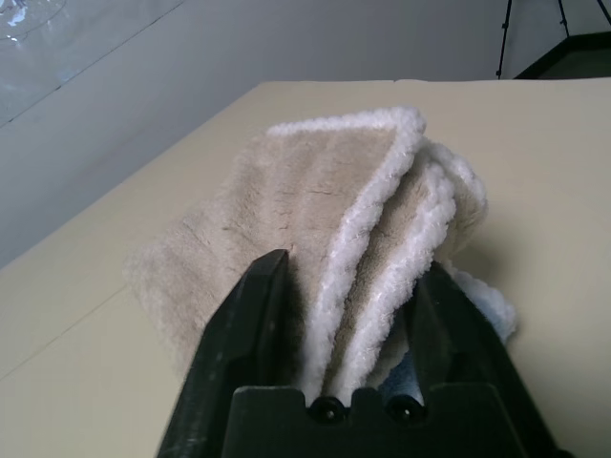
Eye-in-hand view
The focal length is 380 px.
the surface at x=17, y=364 camera distance = 39.0 centimeters
the surface at x=445, y=60 distance from the surface at x=17, y=364 = 163.0 centimeters
the surface at x=445, y=60 distance from lens = 148.8 centimeters
